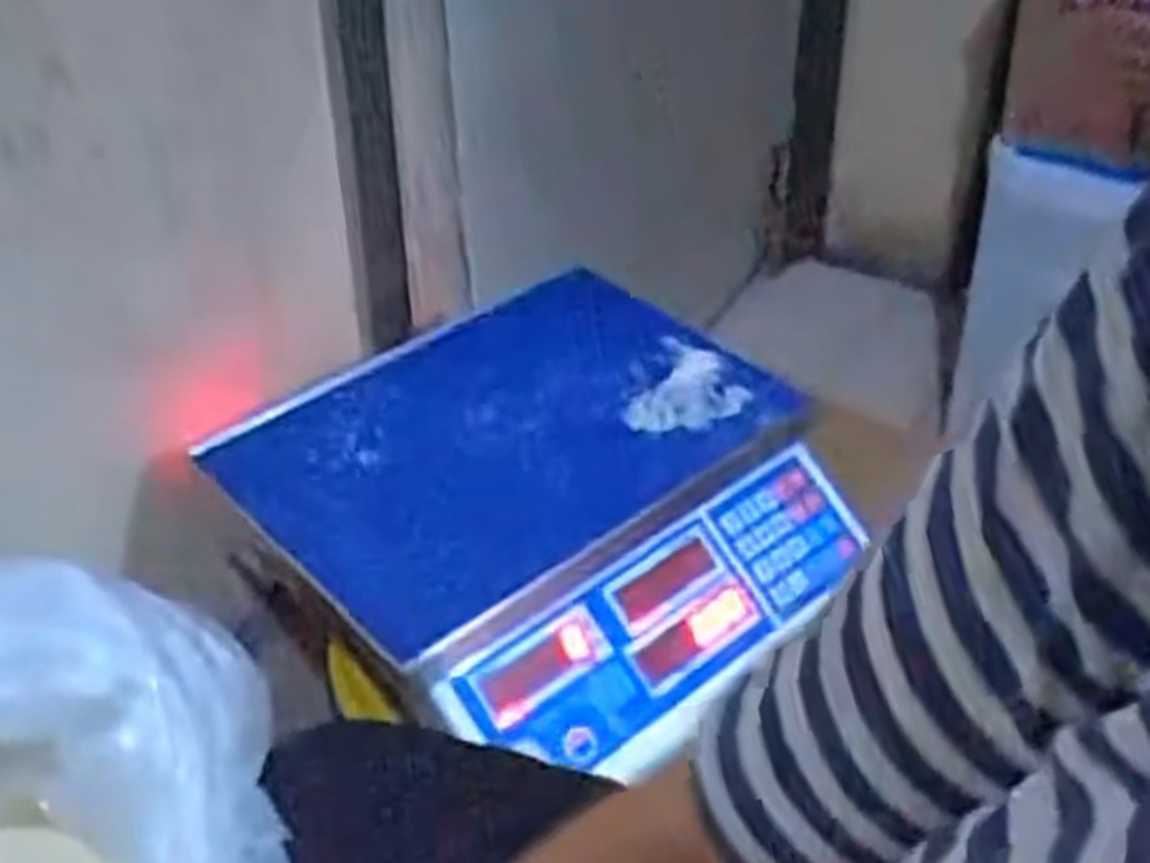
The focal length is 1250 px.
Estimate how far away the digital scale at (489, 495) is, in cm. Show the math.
Edges: (343, 371), (685, 743)
Real size ≈ 29.5 cm
Size in pixels = sqrt((685 - 343)^2 + (743 - 371)^2) = 505 px
Distance = focal length * real size / size in pixels = 1250 * 29.5 / 505 = 73.0 cm
